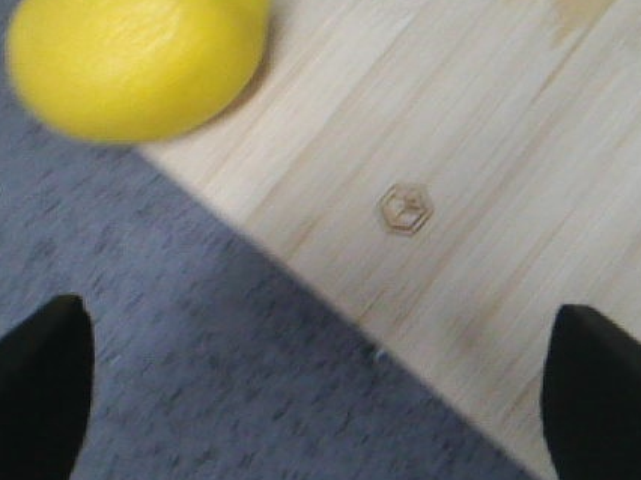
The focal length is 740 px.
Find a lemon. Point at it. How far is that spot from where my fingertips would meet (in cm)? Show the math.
Where the fingertips would meet: pixel (321, 352), depth ~ 11.6 cm
Lemon: pixel (137, 29), depth ~ 20.9 cm
Ahead = object depth - fingertip depth = 20.9 - 11.6 = 9.3 cm
Right of the fingertips ~ -5.2 cm
Down from the fingertips ~ -6.4 cm
Straight-line distance = sqrt(ahead**2 + right**2 + down**2) = sqrt(9.3**2 + (-5.2)**2 + (-6.4)**2) = 12.4 cm
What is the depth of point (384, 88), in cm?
25.4
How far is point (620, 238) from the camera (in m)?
0.224
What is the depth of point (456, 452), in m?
0.233
